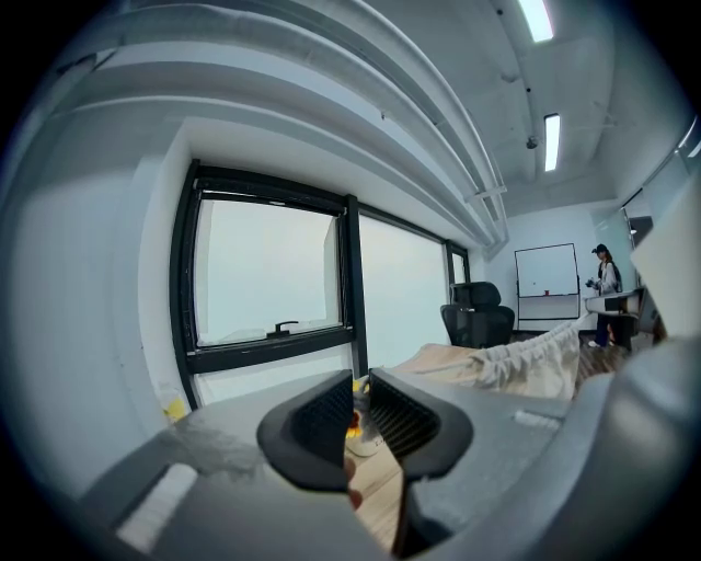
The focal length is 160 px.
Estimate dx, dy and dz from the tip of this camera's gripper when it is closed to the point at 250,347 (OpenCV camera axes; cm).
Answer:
(-47.9, 23.1, 53.3)

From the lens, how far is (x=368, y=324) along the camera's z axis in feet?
3.63

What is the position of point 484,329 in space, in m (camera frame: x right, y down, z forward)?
(0.798, 0.275, 0.846)

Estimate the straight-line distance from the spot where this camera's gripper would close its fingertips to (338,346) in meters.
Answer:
0.94

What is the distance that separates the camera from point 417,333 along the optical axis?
1497 mm

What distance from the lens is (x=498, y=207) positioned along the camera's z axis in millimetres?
1459

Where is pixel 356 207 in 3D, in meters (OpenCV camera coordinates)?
(0.009, -0.516, 1.041)

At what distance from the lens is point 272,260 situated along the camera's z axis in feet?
2.59

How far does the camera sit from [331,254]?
3.306ft

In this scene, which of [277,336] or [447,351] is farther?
[447,351]

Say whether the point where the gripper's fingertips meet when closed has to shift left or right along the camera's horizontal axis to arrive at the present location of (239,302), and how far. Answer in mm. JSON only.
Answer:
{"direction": "left", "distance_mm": 554}

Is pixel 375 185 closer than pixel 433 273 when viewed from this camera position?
Yes

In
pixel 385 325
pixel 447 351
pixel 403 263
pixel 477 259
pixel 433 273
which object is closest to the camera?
pixel 447 351

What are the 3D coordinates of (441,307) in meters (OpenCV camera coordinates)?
(0.640, 0.167, 1.131)

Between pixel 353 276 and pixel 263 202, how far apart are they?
64.0cm

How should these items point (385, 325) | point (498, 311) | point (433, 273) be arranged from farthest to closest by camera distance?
1. point (433, 273)
2. point (385, 325)
3. point (498, 311)

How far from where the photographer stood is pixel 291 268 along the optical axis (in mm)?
853

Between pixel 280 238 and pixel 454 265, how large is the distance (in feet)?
7.74

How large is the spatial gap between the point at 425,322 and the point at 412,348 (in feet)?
1.11

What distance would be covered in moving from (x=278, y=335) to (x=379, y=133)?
1.24 metres

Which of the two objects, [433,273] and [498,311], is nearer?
[498,311]

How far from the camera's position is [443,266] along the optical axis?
2.03 metres

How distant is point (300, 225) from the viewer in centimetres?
88.7

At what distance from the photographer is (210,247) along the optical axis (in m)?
0.61

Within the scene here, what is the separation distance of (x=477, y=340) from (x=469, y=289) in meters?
0.35

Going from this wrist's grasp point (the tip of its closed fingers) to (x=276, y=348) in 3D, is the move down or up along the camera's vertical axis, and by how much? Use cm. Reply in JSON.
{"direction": "down", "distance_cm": 25.3}

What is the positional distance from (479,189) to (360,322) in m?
1.62
